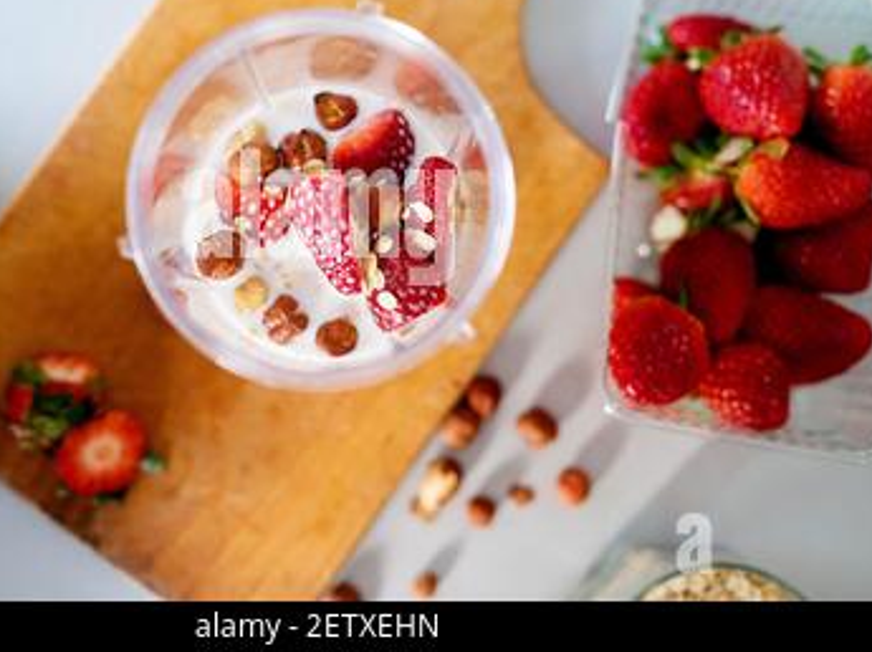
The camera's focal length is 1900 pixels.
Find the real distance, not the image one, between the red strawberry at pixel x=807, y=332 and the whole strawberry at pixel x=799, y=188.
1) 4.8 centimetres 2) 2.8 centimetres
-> 1)
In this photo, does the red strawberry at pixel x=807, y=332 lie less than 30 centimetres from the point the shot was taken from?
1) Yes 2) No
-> 2)
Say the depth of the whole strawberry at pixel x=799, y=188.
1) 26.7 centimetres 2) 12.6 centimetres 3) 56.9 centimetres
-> 3)
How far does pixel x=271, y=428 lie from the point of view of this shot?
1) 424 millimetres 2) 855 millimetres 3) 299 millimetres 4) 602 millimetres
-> 4)
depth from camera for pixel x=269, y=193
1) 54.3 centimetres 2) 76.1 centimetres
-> 1)
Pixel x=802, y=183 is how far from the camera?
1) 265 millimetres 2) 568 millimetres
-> 2)
